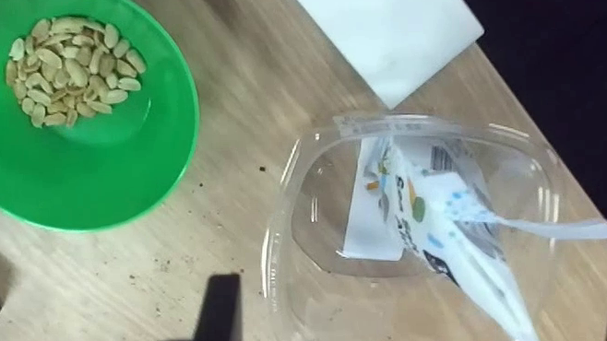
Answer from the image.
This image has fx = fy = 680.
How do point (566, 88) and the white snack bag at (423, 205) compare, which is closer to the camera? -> The white snack bag at (423, 205)
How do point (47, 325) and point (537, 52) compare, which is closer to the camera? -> Point (47, 325)
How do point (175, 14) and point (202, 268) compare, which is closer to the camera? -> Point (175, 14)
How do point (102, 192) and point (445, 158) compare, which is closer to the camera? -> Point (445, 158)
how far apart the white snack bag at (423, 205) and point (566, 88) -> Roughly 1018 mm
